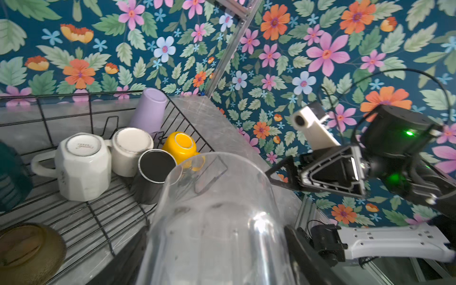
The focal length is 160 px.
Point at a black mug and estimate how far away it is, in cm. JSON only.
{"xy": [157, 162], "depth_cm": 33.3}
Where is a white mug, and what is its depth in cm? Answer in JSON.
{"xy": [81, 156], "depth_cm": 25.4}
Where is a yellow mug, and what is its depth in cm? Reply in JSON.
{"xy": [179, 145], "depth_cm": 38.7}
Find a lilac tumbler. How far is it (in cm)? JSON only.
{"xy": [149, 112], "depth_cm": 41.2}
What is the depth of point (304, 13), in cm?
60.8
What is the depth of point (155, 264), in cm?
6.2
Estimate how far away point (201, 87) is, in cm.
89.0
